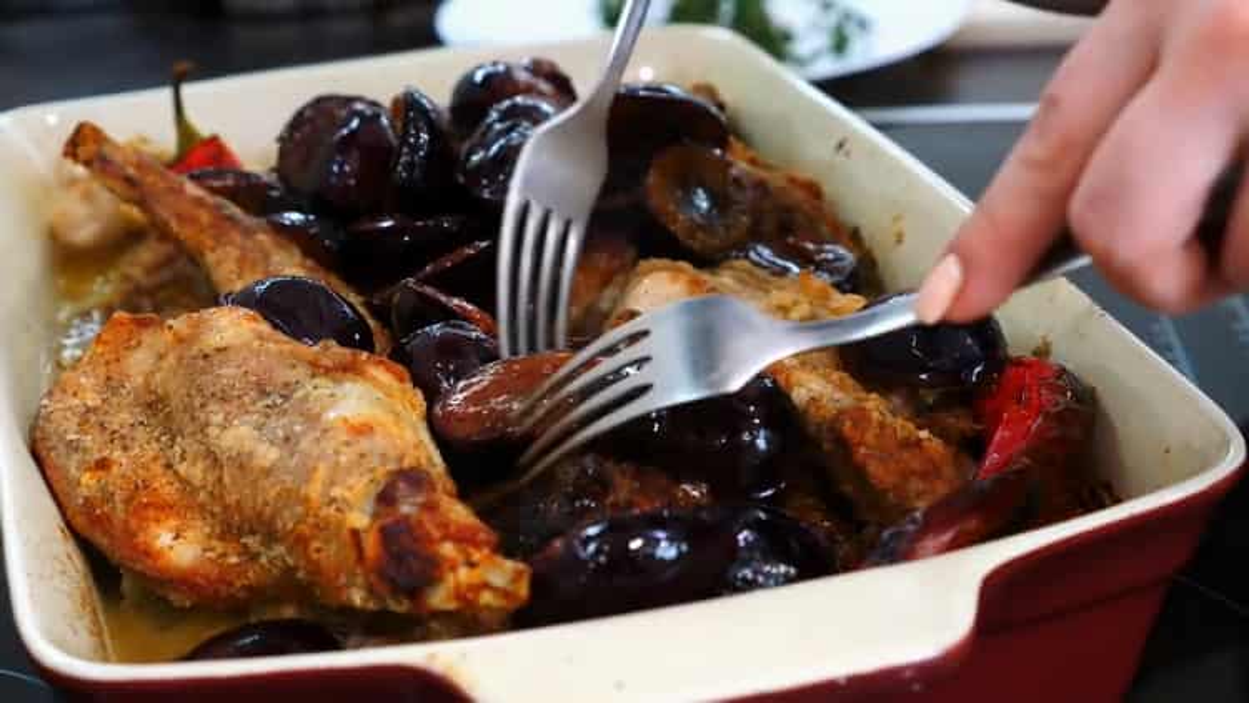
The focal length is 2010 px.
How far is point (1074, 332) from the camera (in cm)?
52.8
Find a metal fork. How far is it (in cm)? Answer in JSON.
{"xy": [695, 362], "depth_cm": 45.3}
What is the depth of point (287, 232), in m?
0.607
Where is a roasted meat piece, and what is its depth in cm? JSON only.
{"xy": [263, 472], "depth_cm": 46.7}
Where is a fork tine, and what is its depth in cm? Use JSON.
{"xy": [508, 274], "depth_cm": 55.5}
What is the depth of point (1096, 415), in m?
0.510
